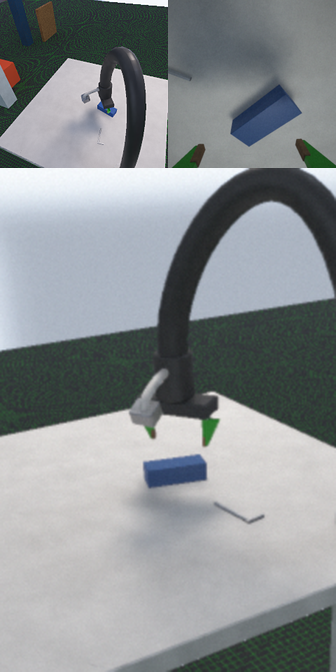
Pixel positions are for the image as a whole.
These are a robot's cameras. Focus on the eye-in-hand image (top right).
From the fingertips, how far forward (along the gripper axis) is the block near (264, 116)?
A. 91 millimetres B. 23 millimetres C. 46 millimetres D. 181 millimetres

C.

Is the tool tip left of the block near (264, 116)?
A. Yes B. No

A.

